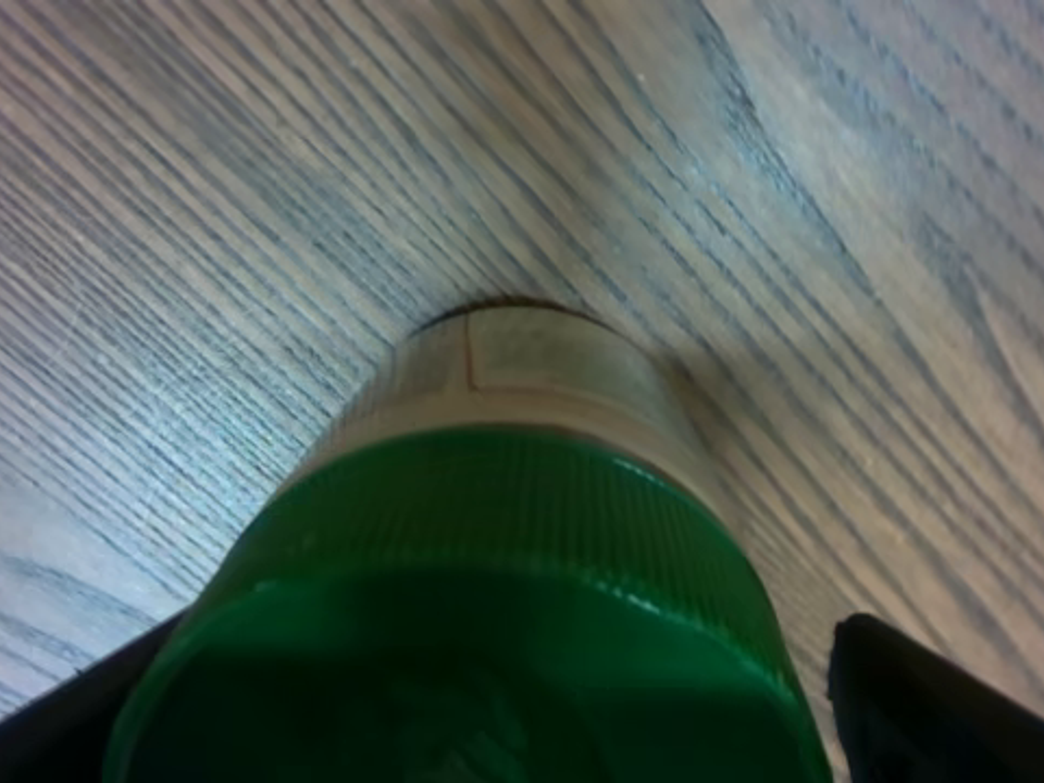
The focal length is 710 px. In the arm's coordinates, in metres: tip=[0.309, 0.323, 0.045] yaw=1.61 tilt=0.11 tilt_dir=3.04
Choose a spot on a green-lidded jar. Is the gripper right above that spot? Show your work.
Green-lidded jar: at (479, 616)
Where the gripper would land: (545, 481)
Gap right in the picture ~ -0.006 m
Gap up in the picture ~ 0.026 m, after correcting for the viewing angle (in raw pixels, the point is below the landing spot)
Picture right, in the arm's axes = (cos(yaw), sin(yaw)) = (cos(1.61), sin(1.61)) = (-0.039, 0.999)
Picture up, in the arm's axes = (-sin(yaw), cos(yaw)) = (-0.999, -0.039)
Move = gap right * picture right + gap up * picture up = -0.006 * (-0.039, 0.999) + 0.026 * (-0.999, -0.039) = (-0.026, -0.007) m
Target = tip + move = (0.309, 0.323) + (-0.026, -0.007) = (0.283, 0.316) m
Distance to move = sqrt((-0.026)**2 + (-0.007)**2) = 0.027 m
Lined up (within 0.02 m)? 0.027 >= 0.02, so no
